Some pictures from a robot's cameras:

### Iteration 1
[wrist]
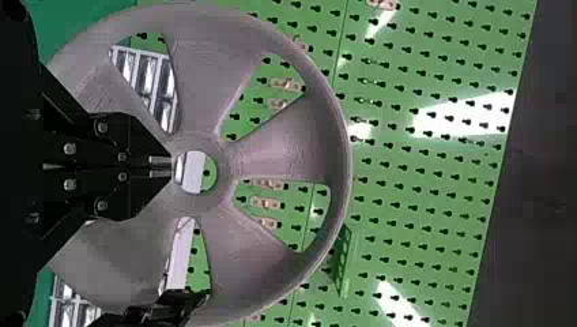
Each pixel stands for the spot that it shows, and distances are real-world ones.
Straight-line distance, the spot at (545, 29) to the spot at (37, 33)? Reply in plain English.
Best guess: 119.4 centimeters.

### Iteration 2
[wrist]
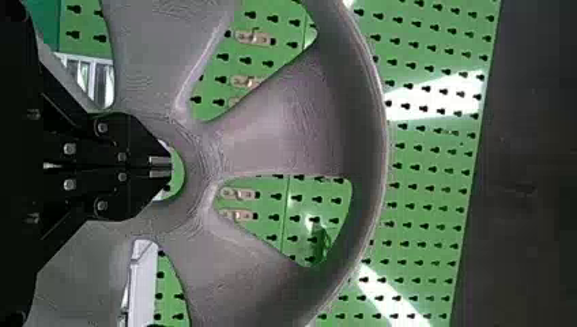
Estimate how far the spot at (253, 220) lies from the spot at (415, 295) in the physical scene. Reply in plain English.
Best guess: 48.3 centimeters.

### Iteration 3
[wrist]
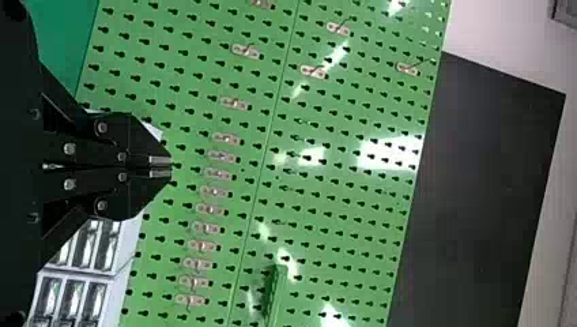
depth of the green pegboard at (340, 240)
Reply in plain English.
Depth: 88.8 centimeters.
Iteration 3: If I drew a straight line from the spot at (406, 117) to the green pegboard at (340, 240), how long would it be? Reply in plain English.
That's roughly 44.1 centimeters.

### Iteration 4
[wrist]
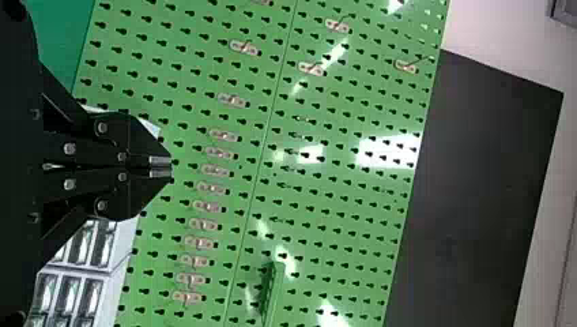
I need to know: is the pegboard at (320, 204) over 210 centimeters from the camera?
No
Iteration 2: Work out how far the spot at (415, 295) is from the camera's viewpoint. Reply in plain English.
About 77.9 centimeters from the camera.
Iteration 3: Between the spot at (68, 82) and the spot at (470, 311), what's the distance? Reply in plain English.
Roughly 145.3 centimeters.
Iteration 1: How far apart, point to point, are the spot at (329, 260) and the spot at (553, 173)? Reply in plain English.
72.8 centimeters
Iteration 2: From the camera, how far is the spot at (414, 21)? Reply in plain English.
Its depth is about 70.8 centimeters.
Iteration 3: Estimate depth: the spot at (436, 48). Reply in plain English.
It's about 95.9 centimeters away.
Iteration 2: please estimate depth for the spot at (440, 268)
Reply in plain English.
Maybe 78.4 centimeters.
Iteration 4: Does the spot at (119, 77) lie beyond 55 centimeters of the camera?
Yes
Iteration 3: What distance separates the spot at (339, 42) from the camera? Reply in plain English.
Approximately 88.2 centimeters.
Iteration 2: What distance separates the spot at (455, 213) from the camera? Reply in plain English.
77.7 centimeters or so.
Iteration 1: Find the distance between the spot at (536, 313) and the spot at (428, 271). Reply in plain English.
About 43.5 centimeters, straight-line.
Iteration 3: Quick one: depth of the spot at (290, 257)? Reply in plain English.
About 85.4 centimeters from the camera.
